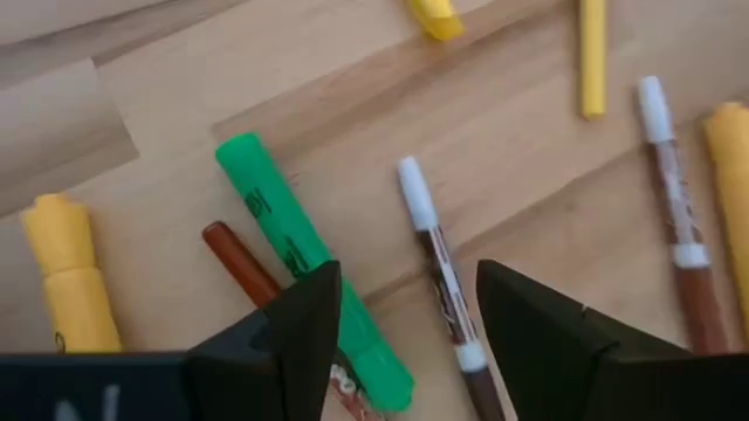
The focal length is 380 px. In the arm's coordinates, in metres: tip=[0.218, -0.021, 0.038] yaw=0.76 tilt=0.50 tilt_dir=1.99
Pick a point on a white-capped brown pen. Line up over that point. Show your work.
White-capped brown pen: at (441, 263)
Spot straight below the gripper: (380, 273)
Gap right in the picture ≈ 0.025 m
Gap up in the picture ≈ 0.004 m
Picture right, in the arm's axes = (cos(yaw), sin(yaw)) = (cos(0.76), sin(0.76)) = (0.725, 0.689)
Picture up, in the arm's axes = (-sin(yaw), cos(yaw)) = (-0.689, 0.725)
Move = gap right × picture right + gap up × picture up = 0.025 × (0.725, 0.689) + 0.004 × (-0.689, 0.725) = (0.015, 0.020) m
Goal = tip + move = (0.218, -0.021) + (0.015, 0.020) = (0.233, -0.001) m
Length of the move = √(0.015² + 0.020²) = 0.025 m
Lined up to begin with (within 0.02 m)? 0.025 ≥ 0.02, so no
